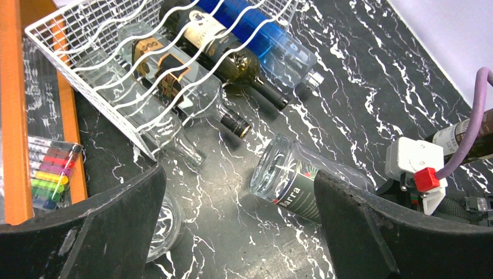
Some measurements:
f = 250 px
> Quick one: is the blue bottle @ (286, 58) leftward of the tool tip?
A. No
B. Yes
A.
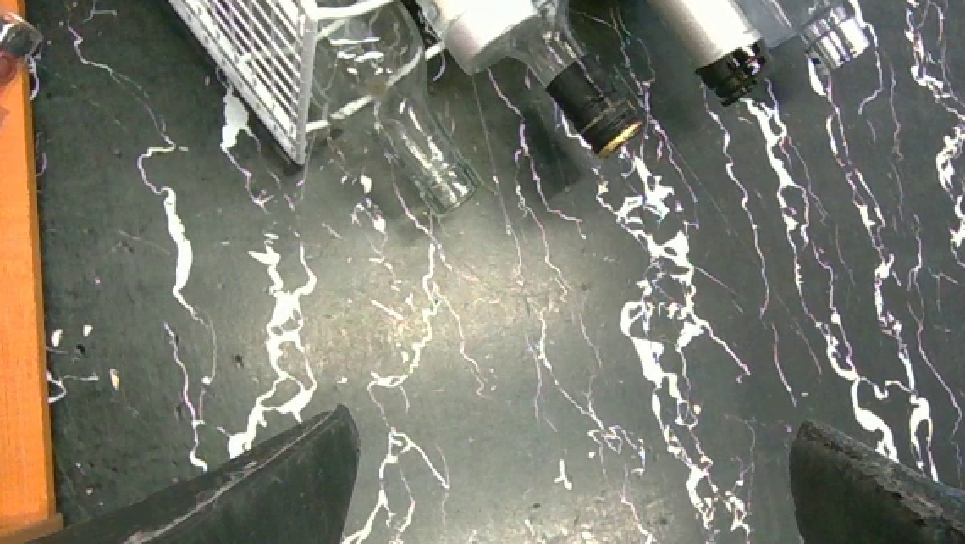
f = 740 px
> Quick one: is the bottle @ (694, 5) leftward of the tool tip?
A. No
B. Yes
A.
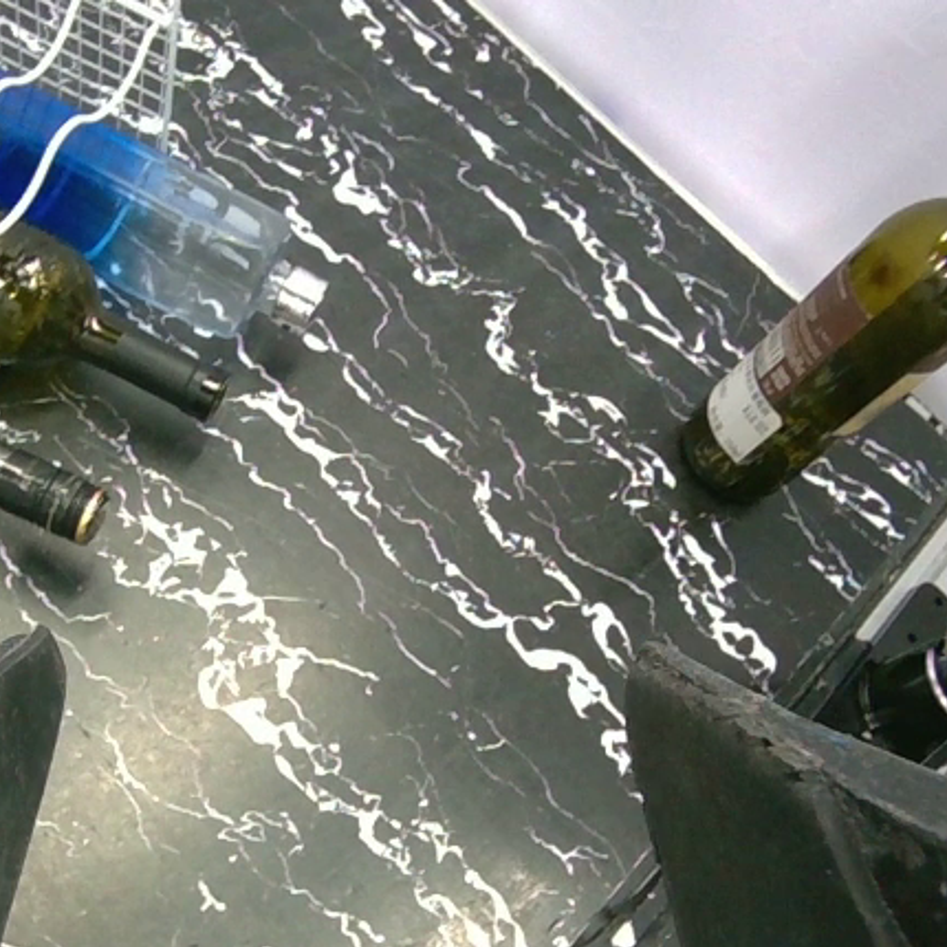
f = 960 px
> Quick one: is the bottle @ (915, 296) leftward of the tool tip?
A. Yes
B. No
B.
